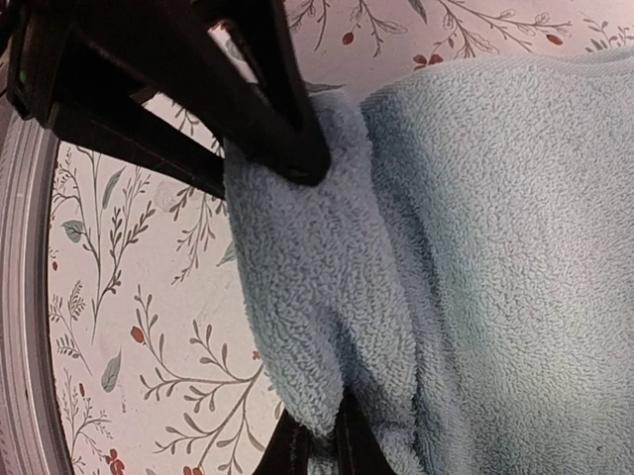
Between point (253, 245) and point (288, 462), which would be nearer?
point (288, 462)

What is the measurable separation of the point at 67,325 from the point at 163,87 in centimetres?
18.5

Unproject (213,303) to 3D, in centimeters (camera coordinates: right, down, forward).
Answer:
(-4.4, 2.9, 13.6)

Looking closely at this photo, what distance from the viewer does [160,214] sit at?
157 mm

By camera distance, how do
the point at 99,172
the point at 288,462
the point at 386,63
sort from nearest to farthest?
the point at 288,462 → the point at 386,63 → the point at 99,172

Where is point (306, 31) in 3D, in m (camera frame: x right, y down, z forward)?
(-0.006, -0.105, 0.152)

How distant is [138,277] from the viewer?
0.154 m

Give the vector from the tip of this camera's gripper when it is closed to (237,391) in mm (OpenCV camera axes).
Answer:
(-34, 11, 31)

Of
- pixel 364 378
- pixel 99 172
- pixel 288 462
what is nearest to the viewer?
pixel 288 462

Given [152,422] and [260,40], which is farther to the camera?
[152,422]

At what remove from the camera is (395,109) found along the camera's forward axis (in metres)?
0.103

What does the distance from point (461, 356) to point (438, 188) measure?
0.051 meters

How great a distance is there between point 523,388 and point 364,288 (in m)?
0.058

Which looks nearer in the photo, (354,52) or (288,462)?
(288,462)

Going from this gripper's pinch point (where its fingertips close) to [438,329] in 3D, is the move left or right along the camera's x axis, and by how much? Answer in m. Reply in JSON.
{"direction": "right", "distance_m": 0.034}

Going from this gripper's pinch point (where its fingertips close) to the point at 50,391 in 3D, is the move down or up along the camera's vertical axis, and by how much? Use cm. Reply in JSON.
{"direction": "down", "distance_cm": 5.8}

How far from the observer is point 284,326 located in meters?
0.082

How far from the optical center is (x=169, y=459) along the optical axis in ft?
0.420

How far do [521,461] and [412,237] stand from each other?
81 millimetres

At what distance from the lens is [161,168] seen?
9.3 centimetres

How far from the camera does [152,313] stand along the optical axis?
146 millimetres

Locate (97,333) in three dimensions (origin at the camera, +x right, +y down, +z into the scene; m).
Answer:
(-0.125, 0.056, 0.158)

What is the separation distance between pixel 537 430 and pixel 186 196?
17.0 centimetres

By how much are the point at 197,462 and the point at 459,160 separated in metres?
0.163

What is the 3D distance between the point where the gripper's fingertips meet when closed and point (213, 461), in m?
0.073

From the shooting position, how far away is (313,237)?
3.51 inches

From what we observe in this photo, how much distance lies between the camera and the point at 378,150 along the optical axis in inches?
4.19
